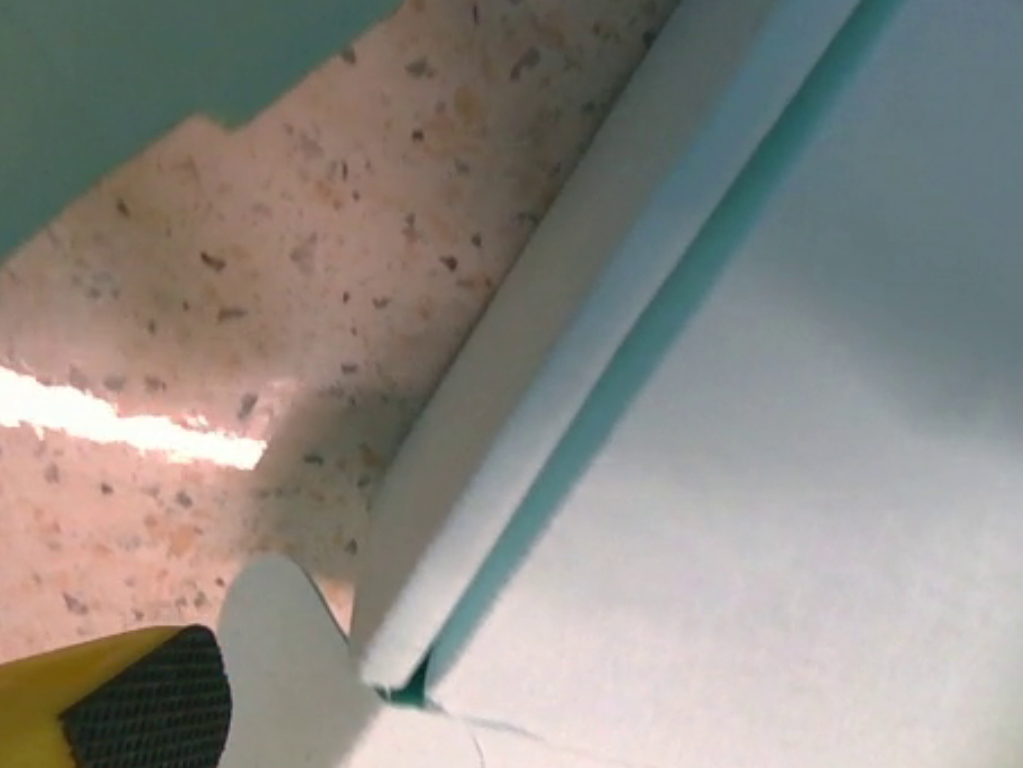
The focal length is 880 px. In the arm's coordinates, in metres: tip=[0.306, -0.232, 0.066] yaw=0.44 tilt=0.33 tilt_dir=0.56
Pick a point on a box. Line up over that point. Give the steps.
Box: pixel (881, 400)
Spot straight below the gripper: (608, 596)
Error right in the image ~ 0.034 m
Error up in the image ~ 0.020 m
Image right, in the arm's axes = (cos(yaw), sin(yaw)) = (cos(0.44), sin(0.44)) = (0.905, 0.426)
Image up, in the arm's axes = (-sin(yaw), cos(yaw)) = (-0.426, 0.905)
Move = error right * image right + error up * image up = 0.034 * (0.905, 0.426) + 0.020 * (-0.426, 0.905) = (0.022, 0.033) m
Target = tip + move = (0.306, -0.232) + (0.022, 0.033) = (0.328, -0.199) m
Distance to move = sqrt(0.022**2 + 0.033**2) = 0.040 m
Lined up already (within 0.02 m)? 0.040 >= 0.02, so no
